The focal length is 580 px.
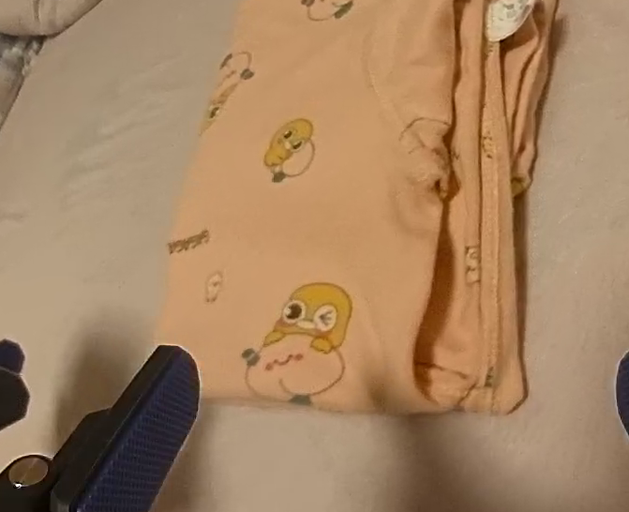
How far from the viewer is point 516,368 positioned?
15.4 centimetres

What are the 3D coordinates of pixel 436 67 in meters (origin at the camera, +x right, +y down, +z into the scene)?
(0.040, -0.062, 0.182)

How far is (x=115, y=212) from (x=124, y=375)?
0.127 m

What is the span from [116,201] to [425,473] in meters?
0.292

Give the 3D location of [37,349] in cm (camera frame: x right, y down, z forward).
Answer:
(-20.3, 7.0, 38.3)

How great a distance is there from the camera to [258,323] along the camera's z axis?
21.3 centimetres

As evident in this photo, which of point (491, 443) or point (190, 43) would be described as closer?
point (491, 443)

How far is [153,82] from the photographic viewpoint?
0.431 meters

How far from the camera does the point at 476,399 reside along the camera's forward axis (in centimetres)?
15.6

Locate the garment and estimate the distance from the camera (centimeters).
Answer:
[358,161], 18.9 centimeters

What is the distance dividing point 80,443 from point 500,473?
0.370ft

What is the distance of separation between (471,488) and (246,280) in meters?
0.117

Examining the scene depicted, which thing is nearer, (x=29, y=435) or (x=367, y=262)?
(x=367, y=262)

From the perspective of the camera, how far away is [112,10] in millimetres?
619

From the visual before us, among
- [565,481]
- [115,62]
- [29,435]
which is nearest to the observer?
[565,481]

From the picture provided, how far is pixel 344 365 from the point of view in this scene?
0.182 m

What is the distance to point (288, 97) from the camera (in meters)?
0.231

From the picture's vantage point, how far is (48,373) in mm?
355

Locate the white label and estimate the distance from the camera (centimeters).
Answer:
[513, 11], 18.0 centimeters
